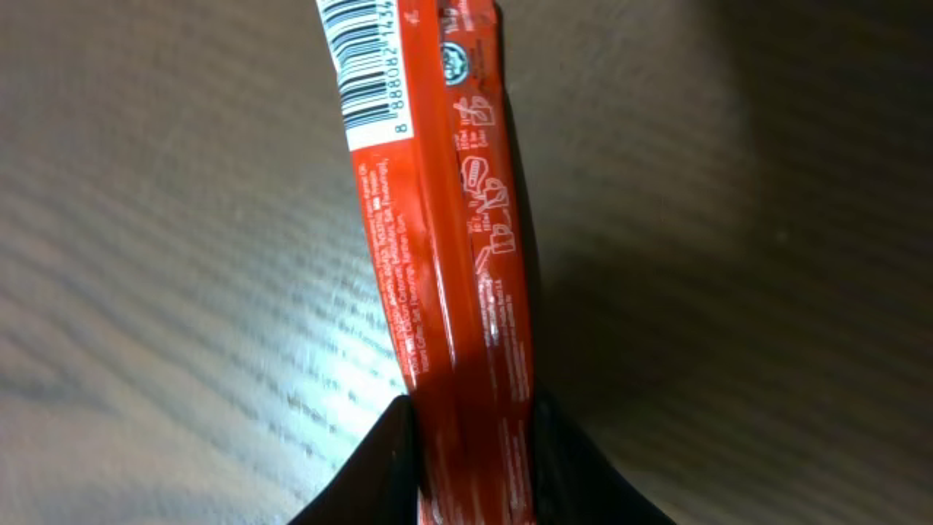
lateral correction for the package located at [413, 45] ... left: 0.9 cm
TCP to the package located at [413, 45] along tool axis ... 2.1 cm
Image-frame vertical shift to point the gripper at the package located at [413, 45] ... up
